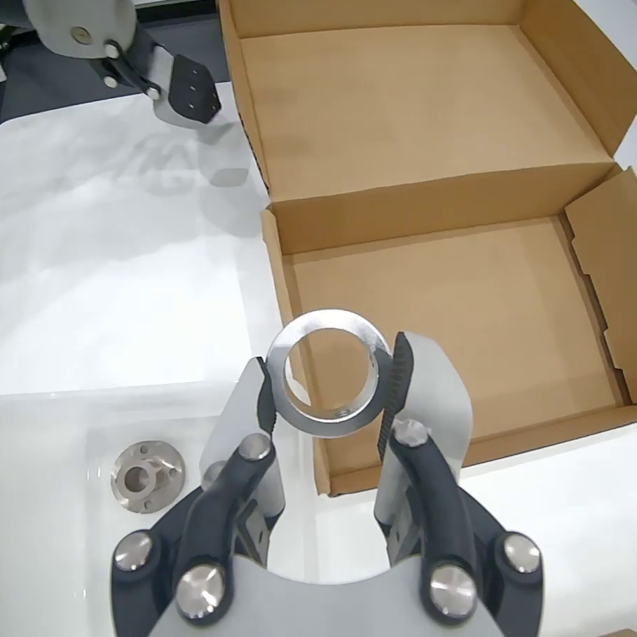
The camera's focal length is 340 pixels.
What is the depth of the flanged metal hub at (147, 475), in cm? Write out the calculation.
Physical size ≈ 5.6 cm
Endpoints: (147, 440), (147, 514)
Size in pixels = 514 − 440 = 74 px
Distance = focal length × physical size / size in pixels = 340 × 5.6 / 74 = 25.7 cm
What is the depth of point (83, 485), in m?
0.264
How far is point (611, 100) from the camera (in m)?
0.266
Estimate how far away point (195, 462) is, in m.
0.274
